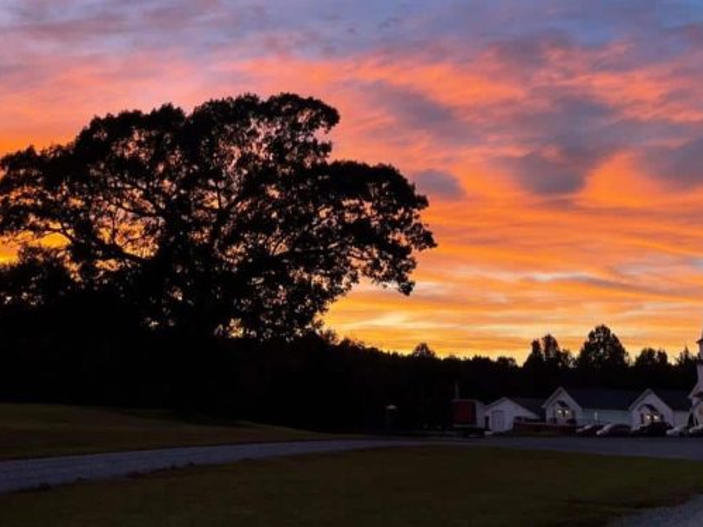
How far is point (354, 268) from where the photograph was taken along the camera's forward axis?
167 feet

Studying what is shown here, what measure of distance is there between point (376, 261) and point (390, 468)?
23.0 meters

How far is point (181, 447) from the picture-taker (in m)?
32.9

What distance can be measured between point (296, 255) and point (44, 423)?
55.0 feet

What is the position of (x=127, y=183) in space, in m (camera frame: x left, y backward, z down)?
(12.86, -49.40, -4.60)

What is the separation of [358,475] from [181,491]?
6805mm

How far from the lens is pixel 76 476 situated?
22.6 metres

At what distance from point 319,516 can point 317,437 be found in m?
28.9

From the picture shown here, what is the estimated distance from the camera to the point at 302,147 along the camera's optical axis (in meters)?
50.3

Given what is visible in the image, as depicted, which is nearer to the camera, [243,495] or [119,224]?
[243,495]

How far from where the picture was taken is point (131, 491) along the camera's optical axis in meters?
20.4

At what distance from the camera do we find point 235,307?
50499mm

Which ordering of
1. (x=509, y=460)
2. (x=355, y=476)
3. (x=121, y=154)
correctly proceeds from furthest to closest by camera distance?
(x=121, y=154) > (x=509, y=460) > (x=355, y=476)

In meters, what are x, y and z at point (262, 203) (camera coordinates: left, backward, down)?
(5.12, -49.10, -3.48)

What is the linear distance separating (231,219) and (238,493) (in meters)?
30.6

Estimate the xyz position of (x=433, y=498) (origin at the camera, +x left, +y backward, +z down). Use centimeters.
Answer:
(-202, -2053, 579)

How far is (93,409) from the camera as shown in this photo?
5092 centimetres

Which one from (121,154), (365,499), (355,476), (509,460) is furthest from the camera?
(121,154)

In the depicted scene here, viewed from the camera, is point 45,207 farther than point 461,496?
Yes

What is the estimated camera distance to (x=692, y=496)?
2113 centimetres

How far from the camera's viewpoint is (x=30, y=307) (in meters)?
52.4

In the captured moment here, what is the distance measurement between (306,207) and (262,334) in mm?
8518

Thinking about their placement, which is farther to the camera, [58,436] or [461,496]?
[58,436]
